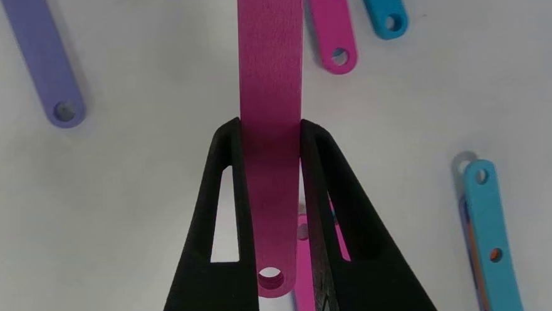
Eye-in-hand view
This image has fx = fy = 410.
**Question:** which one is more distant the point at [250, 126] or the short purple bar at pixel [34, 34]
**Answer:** The short purple bar at pixel [34, 34]

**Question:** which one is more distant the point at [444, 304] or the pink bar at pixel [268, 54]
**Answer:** The point at [444, 304]

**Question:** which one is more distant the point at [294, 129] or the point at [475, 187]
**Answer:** The point at [475, 187]

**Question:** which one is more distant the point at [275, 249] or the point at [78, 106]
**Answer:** The point at [78, 106]

